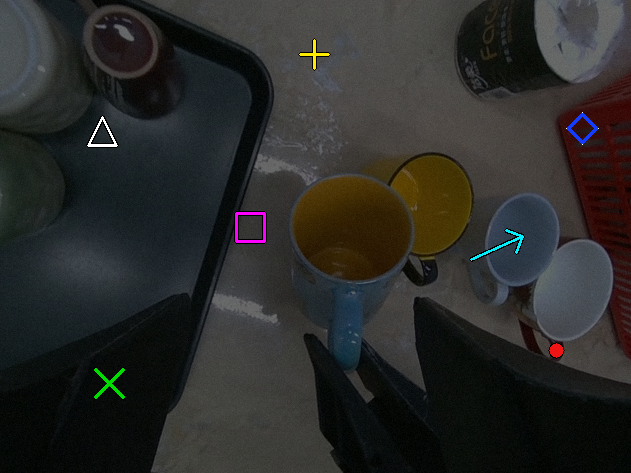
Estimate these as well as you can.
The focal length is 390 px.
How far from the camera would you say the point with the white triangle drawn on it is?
About 12 inches.
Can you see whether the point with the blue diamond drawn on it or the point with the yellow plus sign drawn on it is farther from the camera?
The point with the blue diamond drawn on it.
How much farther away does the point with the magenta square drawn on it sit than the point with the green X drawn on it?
About 11 inches.
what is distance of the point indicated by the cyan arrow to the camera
About 15 inches.
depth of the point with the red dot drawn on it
About 16 inches.
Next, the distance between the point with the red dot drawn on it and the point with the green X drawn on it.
About 18 inches.
